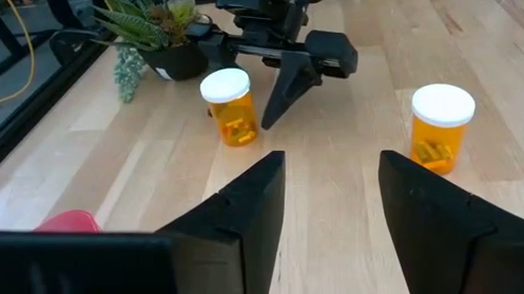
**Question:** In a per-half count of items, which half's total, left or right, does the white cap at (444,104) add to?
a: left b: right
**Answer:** b

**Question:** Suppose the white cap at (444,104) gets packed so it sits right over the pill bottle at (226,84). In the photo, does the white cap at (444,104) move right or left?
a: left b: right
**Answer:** a

